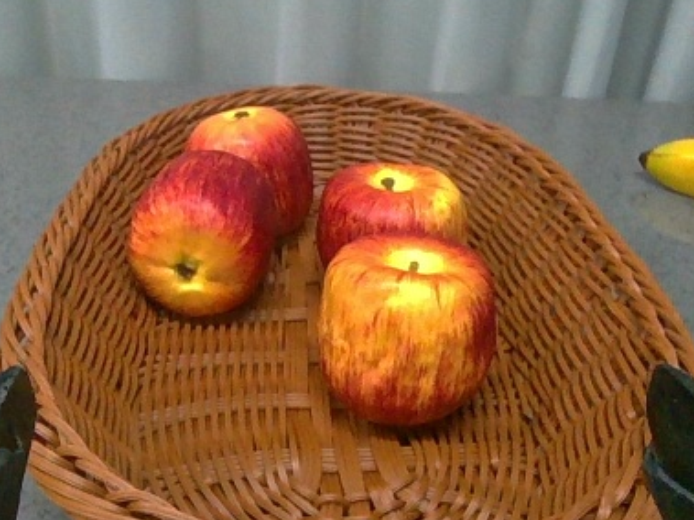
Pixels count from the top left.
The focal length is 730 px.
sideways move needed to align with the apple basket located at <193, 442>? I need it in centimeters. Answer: Left by 3.5 cm.
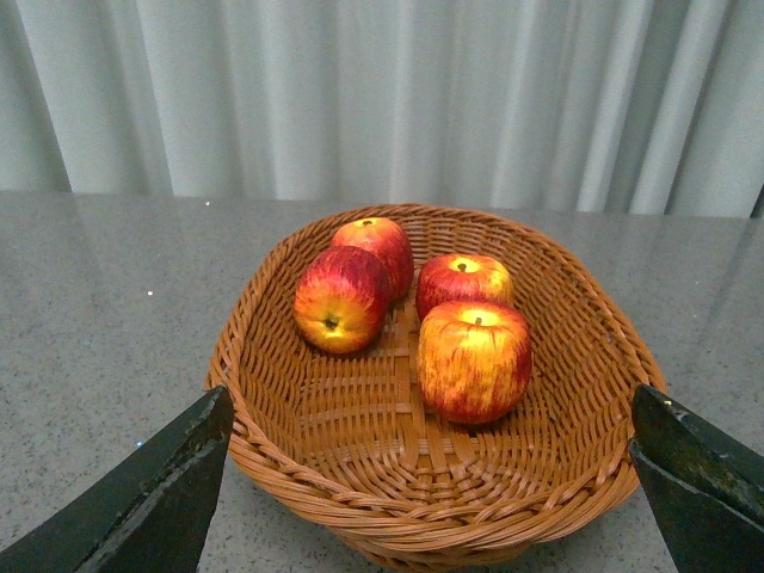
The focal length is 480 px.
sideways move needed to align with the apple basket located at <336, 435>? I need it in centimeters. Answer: Left by 3.5 cm.
